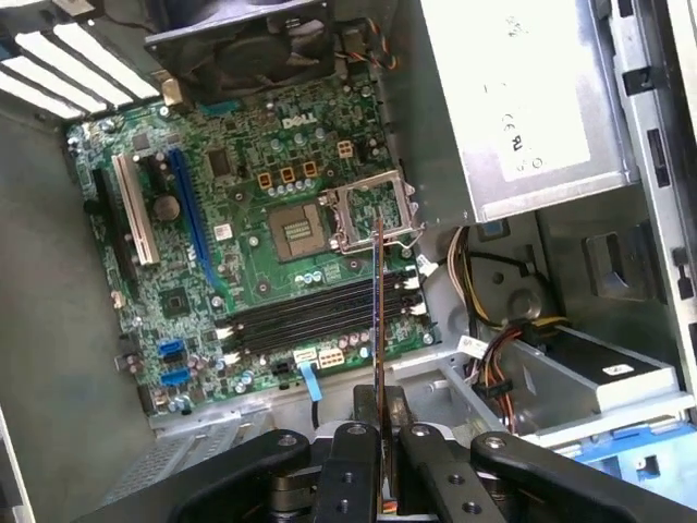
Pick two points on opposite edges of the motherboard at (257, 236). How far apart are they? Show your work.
Actual span ≈ 24.8 cm
Endpoints: (105, 272), (410, 202)
Apparent span = √((410 − 105)² + (272 − 202)²) = 313 px
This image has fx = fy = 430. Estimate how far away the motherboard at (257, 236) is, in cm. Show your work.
Depth = focal length × actual span ÷ apparent span = 430 × 24.8 ÷ 313 = 34.1 cm
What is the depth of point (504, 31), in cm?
20.0
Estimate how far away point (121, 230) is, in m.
0.33
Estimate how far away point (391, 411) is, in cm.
14.1
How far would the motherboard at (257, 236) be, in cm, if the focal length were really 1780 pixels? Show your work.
Depth = focal length × actual span ÷ apparent span = 1780 × 24.8 ÷ 313 = 141.0 cm
